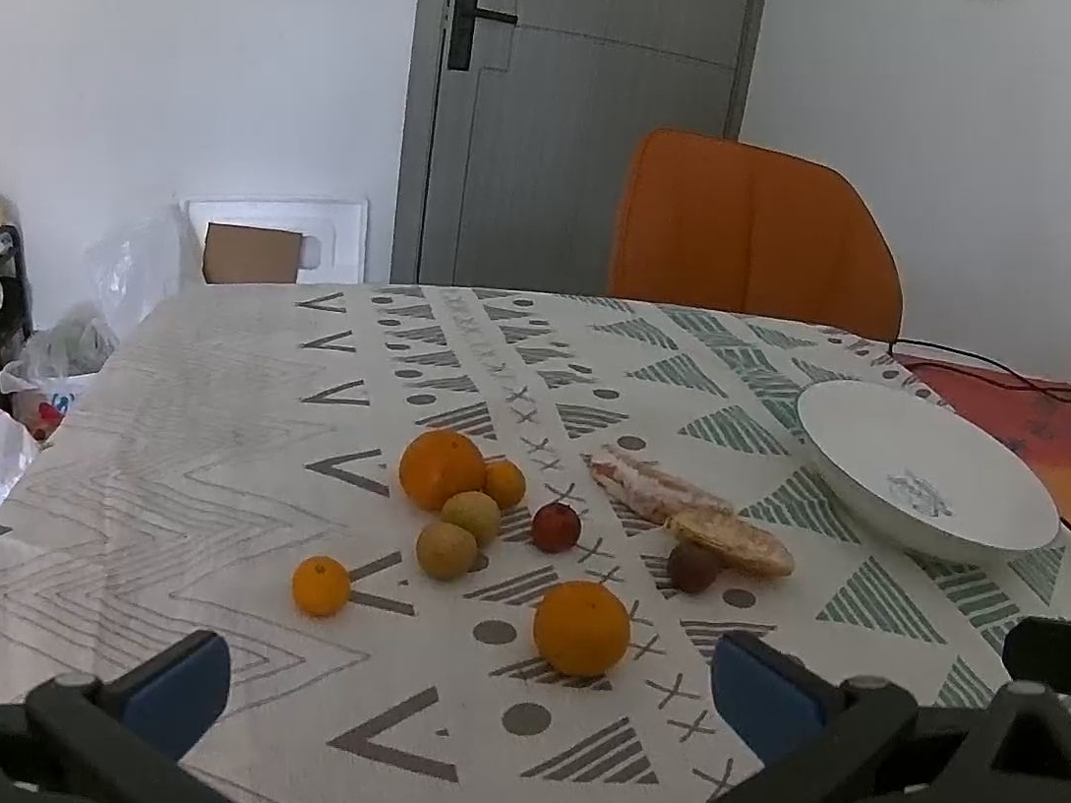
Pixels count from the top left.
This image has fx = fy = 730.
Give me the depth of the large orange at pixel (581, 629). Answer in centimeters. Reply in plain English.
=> The large orange at pixel (581, 629) has a depth from the camera of 27.6 cm.
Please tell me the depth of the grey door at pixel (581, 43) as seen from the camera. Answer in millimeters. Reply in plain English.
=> Along the camera's viewing axis, the grey door at pixel (581, 43) is 1592 mm out.
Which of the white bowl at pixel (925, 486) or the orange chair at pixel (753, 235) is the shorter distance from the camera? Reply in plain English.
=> Looking at the white bowl at pixel (925, 486) and the orange chair at pixel (753, 235), what sits nearer the lens is the white bowl.
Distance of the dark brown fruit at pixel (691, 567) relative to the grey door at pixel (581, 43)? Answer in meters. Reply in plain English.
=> A string stretched from the grey door at pixel (581, 43) to the dark brown fruit at pixel (691, 567) would measure 1.672 m.
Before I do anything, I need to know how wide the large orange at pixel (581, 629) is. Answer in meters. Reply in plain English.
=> Width-wise, the large orange at pixel (581, 629) comes in at 0.041 m.
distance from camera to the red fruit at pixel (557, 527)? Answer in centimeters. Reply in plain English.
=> Measured from the camera, the red fruit at pixel (557, 527) is 35.1 cm away.
